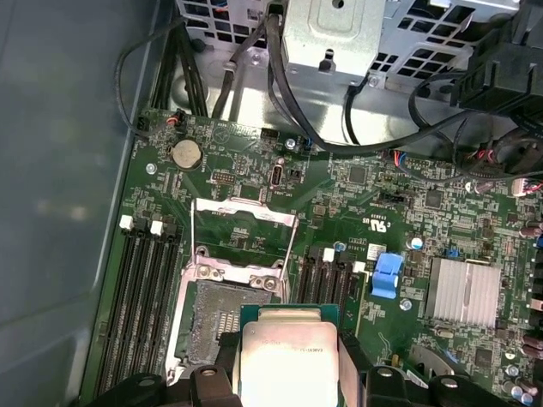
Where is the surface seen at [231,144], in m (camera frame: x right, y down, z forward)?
(-0.029, -0.043, 0.246)

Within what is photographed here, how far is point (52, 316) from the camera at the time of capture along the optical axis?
182 millimetres

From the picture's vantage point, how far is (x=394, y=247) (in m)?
0.244

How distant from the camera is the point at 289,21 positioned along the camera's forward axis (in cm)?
16.9

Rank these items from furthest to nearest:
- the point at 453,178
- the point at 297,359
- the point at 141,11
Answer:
the point at 453,178 > the point at 141,11 > the point at 297,359

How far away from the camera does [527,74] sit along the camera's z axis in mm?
179

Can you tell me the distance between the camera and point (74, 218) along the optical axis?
18.5 cm

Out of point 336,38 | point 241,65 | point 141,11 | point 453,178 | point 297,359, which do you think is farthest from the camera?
point 241,65

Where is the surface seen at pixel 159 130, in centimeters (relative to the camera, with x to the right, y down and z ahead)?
(-8.0, -5.2, 24.3)

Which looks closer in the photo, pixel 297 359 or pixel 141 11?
pixel 297 359

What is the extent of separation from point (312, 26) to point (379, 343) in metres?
0.205

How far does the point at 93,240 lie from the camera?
21.3 cm

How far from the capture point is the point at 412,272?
0.789ft

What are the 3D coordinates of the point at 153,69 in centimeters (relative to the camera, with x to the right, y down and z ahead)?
(-9.0, -10.1, 25.7)

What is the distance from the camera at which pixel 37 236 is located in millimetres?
156

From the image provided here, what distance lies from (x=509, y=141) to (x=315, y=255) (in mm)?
158

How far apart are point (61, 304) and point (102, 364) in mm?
65

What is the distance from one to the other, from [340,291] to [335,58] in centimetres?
14.8

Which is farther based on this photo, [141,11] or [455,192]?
[455,192]

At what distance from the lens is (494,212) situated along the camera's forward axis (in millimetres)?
249

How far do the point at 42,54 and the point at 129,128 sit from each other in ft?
0.337

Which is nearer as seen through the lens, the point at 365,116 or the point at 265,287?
the point at 265,287

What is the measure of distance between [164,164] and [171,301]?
9.6 centimetres
